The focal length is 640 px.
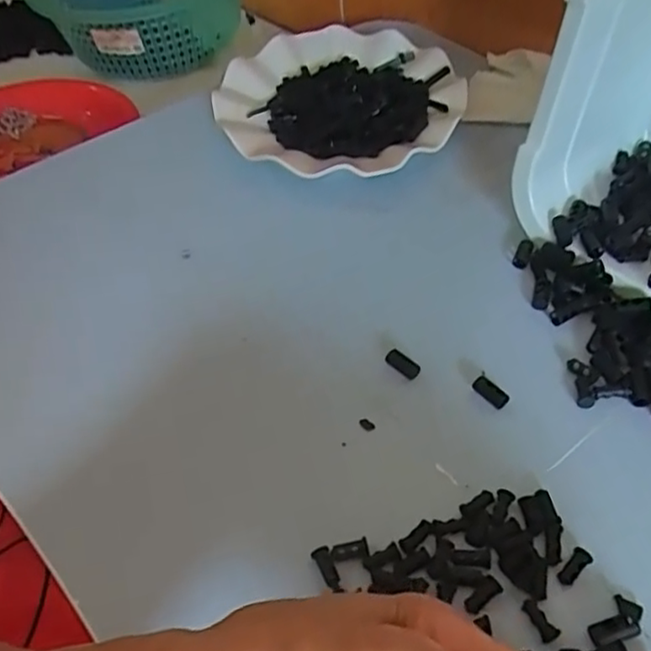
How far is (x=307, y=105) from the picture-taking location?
0.466m

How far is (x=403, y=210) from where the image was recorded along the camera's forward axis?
1.380 ft

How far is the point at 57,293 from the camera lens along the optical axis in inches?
19.79

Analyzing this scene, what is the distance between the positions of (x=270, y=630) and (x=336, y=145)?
1.087 feet

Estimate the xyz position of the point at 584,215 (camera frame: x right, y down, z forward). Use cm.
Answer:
(15.3, -6.5, 38.1)

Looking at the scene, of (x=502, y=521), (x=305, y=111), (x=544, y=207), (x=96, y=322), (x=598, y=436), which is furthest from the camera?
(x=96, y=322)

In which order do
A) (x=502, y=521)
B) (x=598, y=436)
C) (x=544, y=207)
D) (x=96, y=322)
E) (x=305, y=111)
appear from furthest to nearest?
(x=96, y=322) → (x=305, y=111) → (x=544, y=207) → (x=598, y=436) → (x=502, y=521)

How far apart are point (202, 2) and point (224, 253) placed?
307mm

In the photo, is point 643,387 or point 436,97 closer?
point 643,387

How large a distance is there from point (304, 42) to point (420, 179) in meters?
0.171

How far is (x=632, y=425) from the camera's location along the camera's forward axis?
312 millimetres

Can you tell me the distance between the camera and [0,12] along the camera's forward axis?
86.9cm

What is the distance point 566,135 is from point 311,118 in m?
0.175

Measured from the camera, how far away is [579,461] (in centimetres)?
30.3

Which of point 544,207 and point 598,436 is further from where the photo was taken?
point 544,207

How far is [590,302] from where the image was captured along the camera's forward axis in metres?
0.354

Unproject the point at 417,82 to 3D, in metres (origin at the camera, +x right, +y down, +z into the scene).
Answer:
(0.070, -0.184, 0.485)

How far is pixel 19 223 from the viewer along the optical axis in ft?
1.560

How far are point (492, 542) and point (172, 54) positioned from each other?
1.993 ft

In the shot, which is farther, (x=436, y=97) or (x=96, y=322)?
(x=96, y=322)

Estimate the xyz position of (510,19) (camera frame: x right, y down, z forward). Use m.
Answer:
(0.168, -0.279, 0.586)

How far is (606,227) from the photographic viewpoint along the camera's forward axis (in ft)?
1.204

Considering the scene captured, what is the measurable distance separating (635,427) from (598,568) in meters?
0.076
